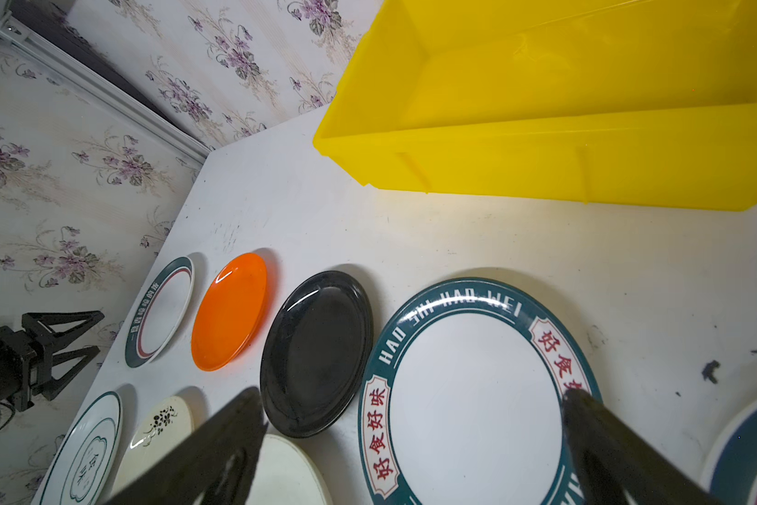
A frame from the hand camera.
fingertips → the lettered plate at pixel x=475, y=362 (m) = 0.160
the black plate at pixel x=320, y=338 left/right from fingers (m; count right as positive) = -0.093
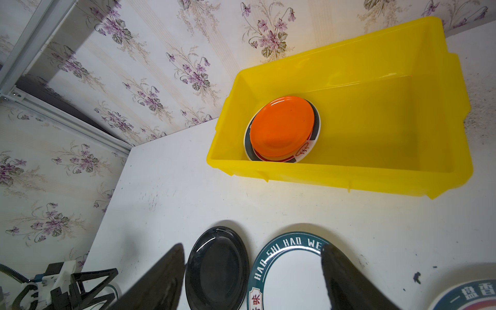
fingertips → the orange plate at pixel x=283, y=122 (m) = 0.339
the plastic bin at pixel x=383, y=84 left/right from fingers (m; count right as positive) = 0.263
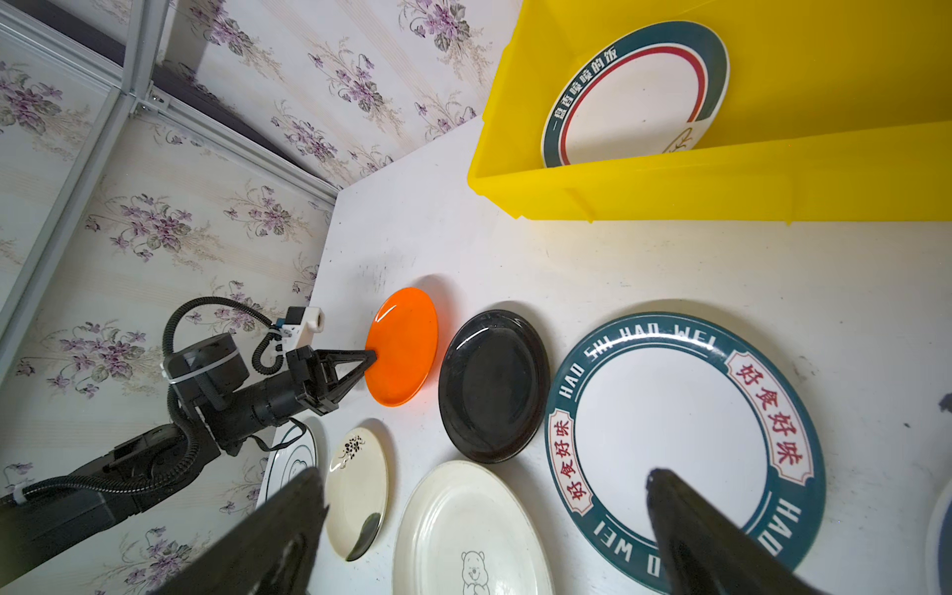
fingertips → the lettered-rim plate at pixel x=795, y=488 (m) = 0.221
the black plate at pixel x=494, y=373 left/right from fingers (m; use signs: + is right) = 0.017
